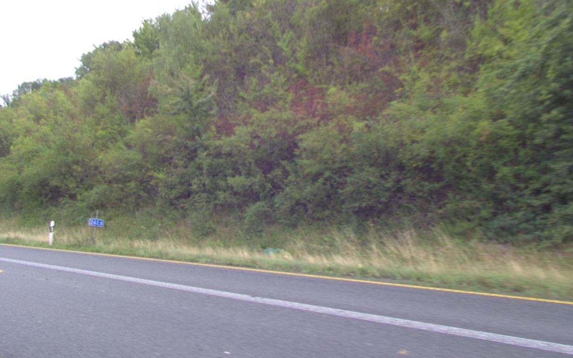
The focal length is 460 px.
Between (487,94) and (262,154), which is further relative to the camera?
(262,154)

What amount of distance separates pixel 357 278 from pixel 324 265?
1384mm

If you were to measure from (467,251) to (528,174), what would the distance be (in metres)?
2.23

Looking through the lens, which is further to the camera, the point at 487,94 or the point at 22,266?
the point at 487,94

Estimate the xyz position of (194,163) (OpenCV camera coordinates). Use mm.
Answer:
(-3665, -593, 18250)

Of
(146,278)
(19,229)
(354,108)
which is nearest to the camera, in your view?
(146,278)

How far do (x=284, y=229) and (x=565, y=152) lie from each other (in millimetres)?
7847

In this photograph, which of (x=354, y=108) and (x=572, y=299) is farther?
(x=354, y=108)

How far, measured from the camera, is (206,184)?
17273 mm

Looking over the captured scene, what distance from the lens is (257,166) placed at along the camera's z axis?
1658 centimetres

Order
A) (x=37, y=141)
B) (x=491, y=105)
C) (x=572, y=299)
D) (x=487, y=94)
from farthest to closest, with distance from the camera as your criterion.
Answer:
1. (x=37, y=141)
2. (x=487, y=94)
3. (x=491, y=105)
4. (x=572, y=299)

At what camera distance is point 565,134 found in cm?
1026

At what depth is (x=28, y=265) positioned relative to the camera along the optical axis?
12.8 meters

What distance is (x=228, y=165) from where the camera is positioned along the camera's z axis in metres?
17.6

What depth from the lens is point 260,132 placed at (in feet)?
55.7

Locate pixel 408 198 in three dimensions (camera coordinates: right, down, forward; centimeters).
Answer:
(335, 52, 1306)

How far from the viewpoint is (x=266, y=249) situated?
1438 cm

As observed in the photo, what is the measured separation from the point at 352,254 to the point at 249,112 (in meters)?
10.4

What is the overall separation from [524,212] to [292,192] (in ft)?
21.8

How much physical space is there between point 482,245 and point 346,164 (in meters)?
4.35

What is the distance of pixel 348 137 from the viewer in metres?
14.8

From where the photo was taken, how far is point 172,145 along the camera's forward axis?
66.3 ft

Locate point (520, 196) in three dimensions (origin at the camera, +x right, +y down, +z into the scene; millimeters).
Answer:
(5412, 398, 11146)
